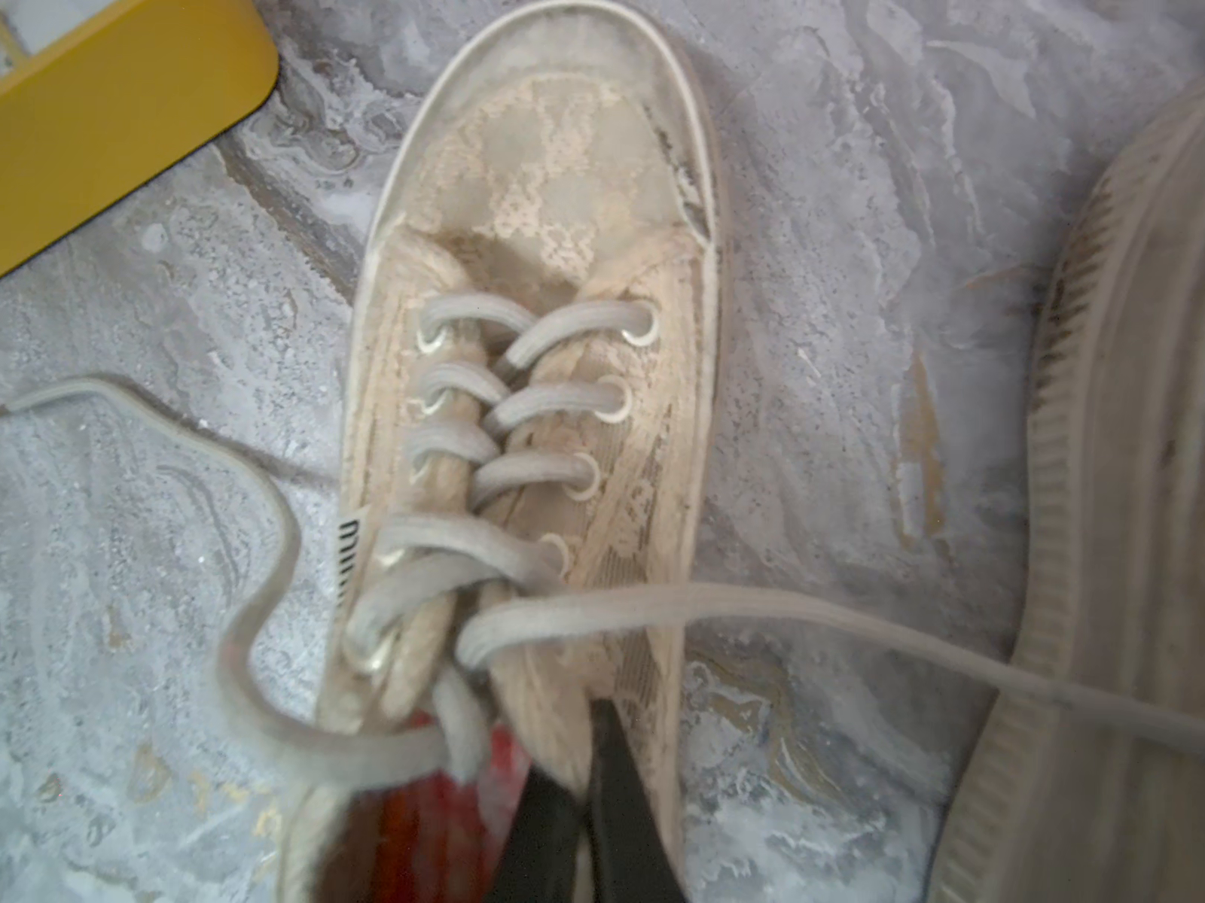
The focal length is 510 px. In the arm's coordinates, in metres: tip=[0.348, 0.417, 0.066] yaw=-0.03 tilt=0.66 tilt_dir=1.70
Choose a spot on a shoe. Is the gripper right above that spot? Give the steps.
Shoe: pixel (1182, 408)
Spot straight below the gripper: (608, 673)
Gap right in the image: about 0.115 m
Gap up in the image: about 0.058 m
Image right, in the arm's axes = (cos(yaw), sin(yaw)) = (cos(-0.03), sin(-0.03)) = (1.000, -0.030)
Image up, in the arm's axes = (-sin(yaw), cos(yaw)) = (0.030, 1.000)
Move = gap right * image right + gap up * image up = 0.115 * (1.000, -0.030) + 0.058 * (0.030, 1.000) = (0.117, 0.055) m
Target = tip + move = (0.348, 0.417) + (0.117, 0.055) = (0.465, 0.472) m
Length of the move = sqrt(0.117^2 + 0.055^2) = 0.129 m
Lined up (within 0.02 m)? 0.129 >= 0.02, so no
